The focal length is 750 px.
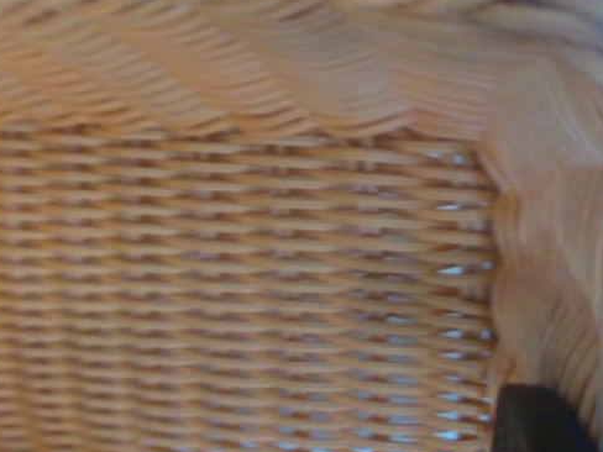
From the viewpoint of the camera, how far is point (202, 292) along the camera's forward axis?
0.658ft

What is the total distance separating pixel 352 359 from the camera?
191mm

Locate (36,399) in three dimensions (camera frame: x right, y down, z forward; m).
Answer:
(-0.081, 0.053, 0.228)

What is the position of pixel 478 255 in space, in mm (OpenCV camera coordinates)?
(41, 7, 175)

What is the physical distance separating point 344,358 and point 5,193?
110 millimetres

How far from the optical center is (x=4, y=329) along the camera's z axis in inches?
8.95

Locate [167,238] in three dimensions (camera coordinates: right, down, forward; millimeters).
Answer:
(-36, 3, 201)

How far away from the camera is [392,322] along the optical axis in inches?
7.35

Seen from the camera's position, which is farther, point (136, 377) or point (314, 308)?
point (136, 377)

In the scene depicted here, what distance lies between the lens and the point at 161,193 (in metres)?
0.200

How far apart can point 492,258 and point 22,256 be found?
13.4 cm

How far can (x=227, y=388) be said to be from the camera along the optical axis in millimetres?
204

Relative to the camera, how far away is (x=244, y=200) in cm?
19.2

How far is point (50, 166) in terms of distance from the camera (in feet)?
0.691

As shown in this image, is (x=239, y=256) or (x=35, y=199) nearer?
(x=239, y=256)

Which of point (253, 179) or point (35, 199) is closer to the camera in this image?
point (253, 179)

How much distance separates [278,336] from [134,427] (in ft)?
0.189

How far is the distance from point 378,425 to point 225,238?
6.2cm

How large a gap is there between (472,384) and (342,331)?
0.111 feet

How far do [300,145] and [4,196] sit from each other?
0.308 feet

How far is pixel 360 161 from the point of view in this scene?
18.2cm
